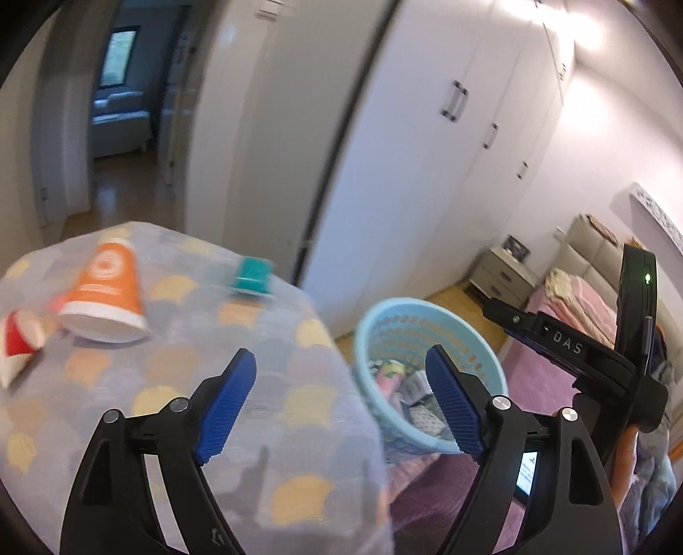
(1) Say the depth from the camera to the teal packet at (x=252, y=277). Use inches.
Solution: Around 11.6 inches
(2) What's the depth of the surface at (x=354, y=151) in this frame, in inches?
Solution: Around 20.0 inches
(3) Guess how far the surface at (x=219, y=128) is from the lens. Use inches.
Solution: Around 30.2 inches
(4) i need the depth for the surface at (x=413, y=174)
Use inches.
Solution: Around 28.1 inches
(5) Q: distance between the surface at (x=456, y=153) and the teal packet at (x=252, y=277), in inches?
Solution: Around 32.9 inches
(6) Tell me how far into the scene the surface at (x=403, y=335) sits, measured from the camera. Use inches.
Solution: Around 18.5 inches
